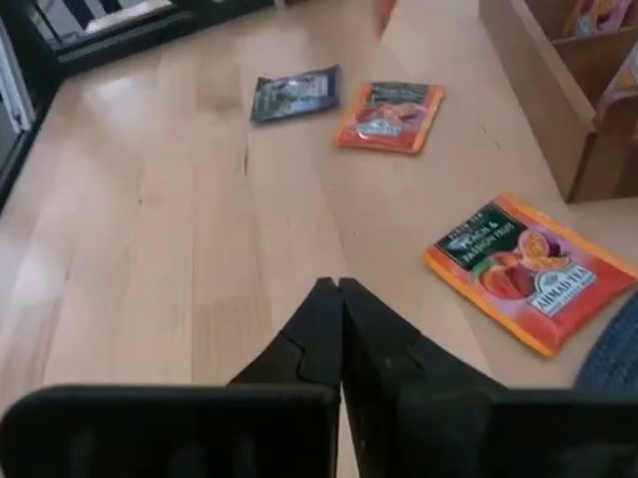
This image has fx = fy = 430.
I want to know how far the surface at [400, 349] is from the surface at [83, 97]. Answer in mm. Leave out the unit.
532
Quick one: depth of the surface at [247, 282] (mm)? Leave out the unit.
251
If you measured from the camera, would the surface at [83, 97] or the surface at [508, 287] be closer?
surface at [508, 287]
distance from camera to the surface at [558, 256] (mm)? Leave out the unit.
216
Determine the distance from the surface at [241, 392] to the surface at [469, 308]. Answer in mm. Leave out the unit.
193
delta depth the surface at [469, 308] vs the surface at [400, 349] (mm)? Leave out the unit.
139
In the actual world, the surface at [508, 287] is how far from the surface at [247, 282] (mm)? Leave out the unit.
138
